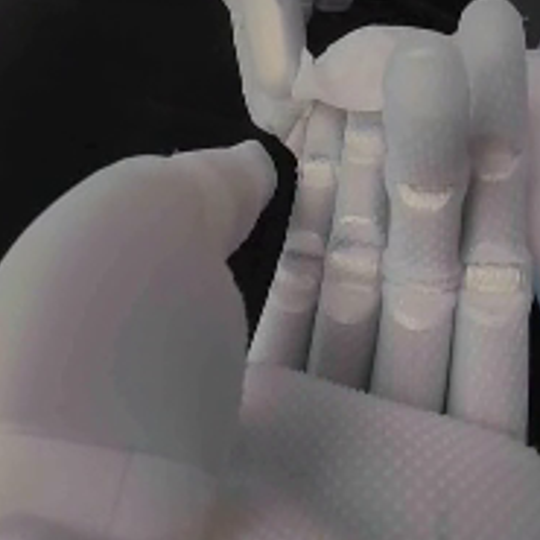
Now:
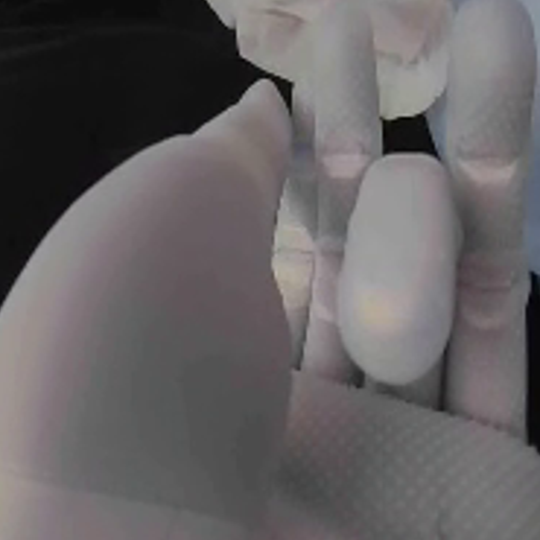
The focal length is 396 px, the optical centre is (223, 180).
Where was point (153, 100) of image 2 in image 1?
[197, 62]
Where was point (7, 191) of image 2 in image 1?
[36, 108]
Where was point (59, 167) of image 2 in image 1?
[92, 100]
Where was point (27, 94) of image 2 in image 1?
[73, 19]
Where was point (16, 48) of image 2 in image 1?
out of view
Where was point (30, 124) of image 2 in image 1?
[71, 48]
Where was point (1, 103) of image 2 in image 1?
[45, 20]
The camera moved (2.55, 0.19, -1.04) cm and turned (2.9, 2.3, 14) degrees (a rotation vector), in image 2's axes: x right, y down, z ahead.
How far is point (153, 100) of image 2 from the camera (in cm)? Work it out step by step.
In image 1: (197, 62)
Lens distortion: too large to triangulate
Depth ≈ 96.7 cm
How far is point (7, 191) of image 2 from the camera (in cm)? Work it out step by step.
In image 1: (36, 108)
Lens distortion: too large to triangulate
Depth ≈ 93.1 cm
